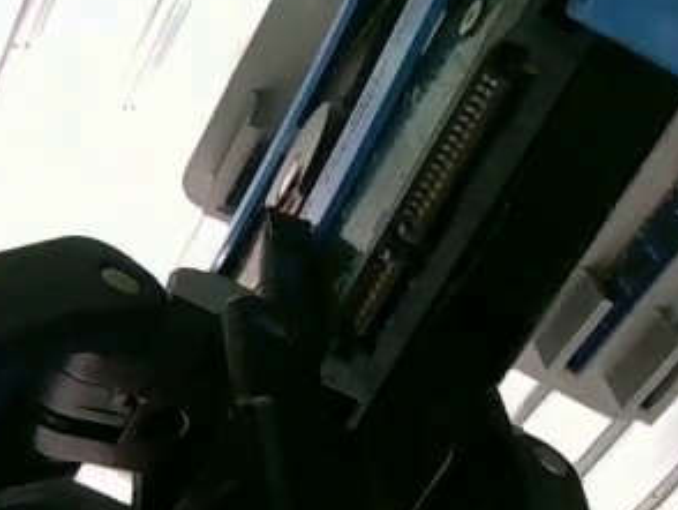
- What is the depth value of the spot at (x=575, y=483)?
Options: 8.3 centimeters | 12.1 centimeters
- 12.1 centimeters
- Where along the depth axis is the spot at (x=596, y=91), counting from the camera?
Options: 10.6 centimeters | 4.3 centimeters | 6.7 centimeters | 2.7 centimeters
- 10.6 centimeters
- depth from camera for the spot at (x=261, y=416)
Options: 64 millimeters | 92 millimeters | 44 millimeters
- 92 millimeters
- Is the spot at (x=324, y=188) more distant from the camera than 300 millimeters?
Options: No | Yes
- No
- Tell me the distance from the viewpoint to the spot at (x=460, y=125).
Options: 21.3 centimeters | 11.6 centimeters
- 11.6 centimeters
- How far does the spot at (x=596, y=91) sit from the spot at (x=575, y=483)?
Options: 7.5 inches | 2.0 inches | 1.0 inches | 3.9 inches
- 2.0 inches
